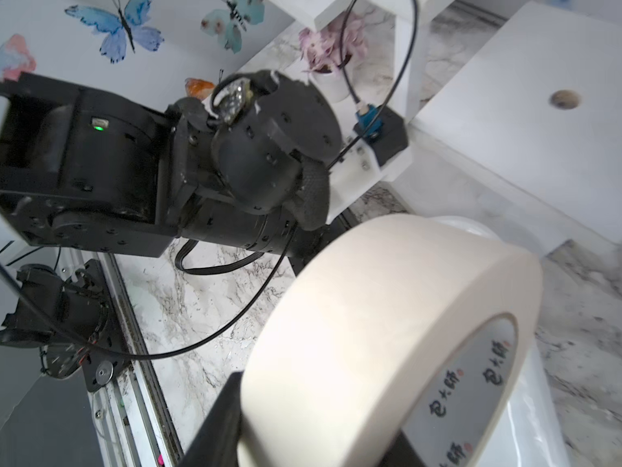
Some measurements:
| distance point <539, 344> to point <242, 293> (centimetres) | 34 |
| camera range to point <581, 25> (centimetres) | 22 |
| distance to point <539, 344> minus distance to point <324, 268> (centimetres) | 22 |
